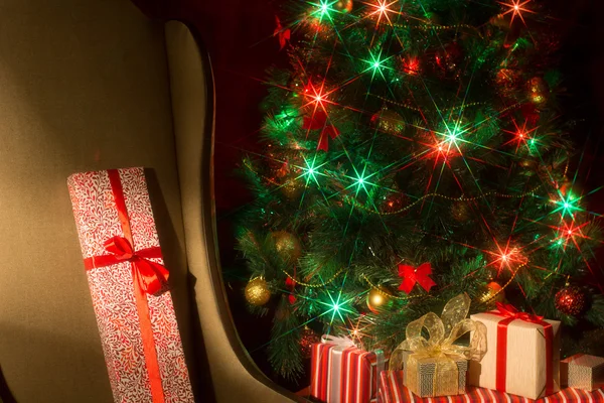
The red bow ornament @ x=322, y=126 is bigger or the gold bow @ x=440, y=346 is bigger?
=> gold bow
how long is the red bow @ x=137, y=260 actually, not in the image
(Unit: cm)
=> 16
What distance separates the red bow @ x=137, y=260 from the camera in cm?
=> 186
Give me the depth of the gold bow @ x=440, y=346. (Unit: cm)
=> 218
